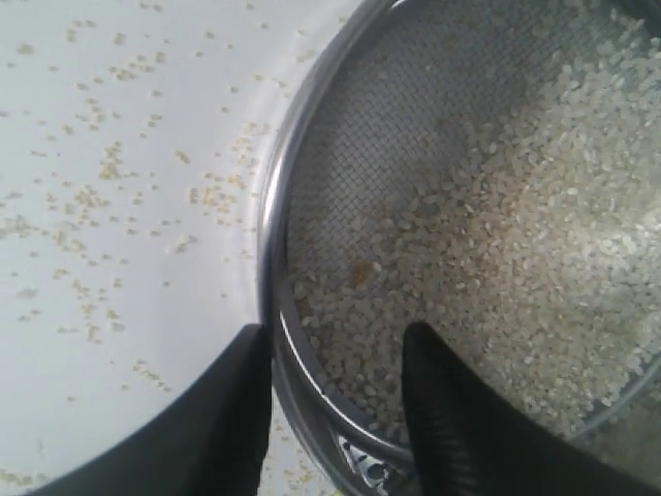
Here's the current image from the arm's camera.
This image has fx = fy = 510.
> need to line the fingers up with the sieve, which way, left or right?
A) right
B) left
A)
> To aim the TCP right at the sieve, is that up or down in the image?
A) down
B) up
B)
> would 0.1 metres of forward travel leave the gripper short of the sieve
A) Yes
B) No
B)
